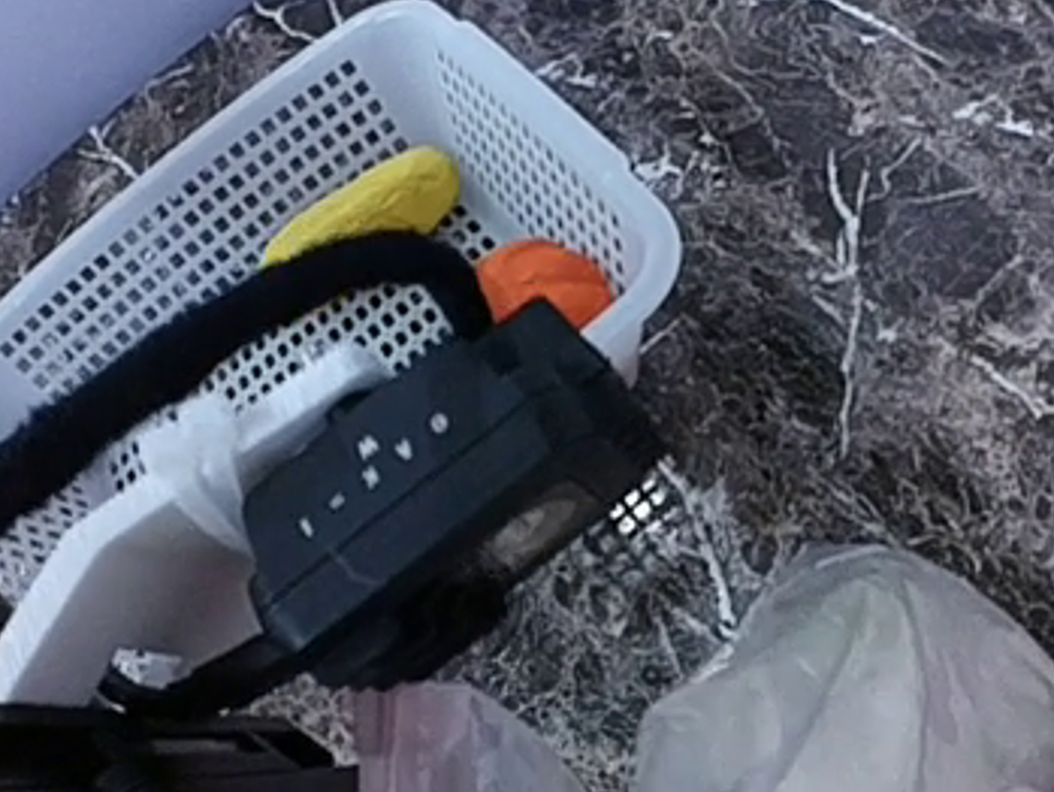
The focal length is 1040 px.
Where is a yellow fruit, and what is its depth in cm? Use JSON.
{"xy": [412, 191], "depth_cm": 52.6}
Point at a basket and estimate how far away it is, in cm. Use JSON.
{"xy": [406, 77], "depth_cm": 52.8}
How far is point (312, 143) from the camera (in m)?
0.528
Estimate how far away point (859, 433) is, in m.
0.444
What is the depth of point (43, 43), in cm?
69.6
